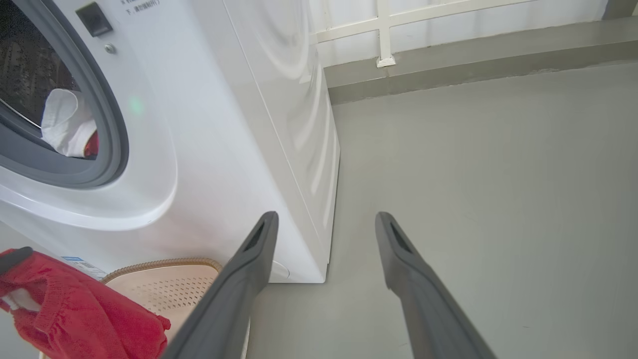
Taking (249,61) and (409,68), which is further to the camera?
(409,68)

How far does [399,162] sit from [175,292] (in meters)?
0.580

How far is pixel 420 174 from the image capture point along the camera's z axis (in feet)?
1.944

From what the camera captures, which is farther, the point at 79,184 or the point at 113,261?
the point at 113,261

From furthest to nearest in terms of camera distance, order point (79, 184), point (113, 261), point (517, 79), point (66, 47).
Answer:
point (517, 79), point (113, 261), point (79, 184), point (66, 47)

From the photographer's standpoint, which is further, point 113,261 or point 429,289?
point 113,261

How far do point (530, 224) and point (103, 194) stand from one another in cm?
71.3

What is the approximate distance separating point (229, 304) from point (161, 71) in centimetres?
20.4

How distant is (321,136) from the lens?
499mm

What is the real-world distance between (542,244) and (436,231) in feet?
0.552

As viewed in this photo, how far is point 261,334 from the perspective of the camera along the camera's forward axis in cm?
42.1

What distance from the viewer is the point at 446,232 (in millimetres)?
470

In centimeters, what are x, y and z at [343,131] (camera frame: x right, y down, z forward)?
(8.1, -15.0, 80.4)

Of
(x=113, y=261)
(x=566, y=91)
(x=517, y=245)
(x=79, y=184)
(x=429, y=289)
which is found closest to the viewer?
(x=429, y=289)

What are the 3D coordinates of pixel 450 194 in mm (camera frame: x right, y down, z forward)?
(285, 37, 530)

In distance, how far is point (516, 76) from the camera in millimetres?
783

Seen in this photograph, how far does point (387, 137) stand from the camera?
72.8 centimetres

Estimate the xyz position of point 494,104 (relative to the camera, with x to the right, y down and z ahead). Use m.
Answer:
(0.514, -0.213, 0.709)

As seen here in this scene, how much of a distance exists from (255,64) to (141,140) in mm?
158

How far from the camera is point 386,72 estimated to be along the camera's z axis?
883 millimetres

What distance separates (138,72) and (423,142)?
0.641m

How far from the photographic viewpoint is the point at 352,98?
0.925 meters

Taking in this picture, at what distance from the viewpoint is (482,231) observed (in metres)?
0.452
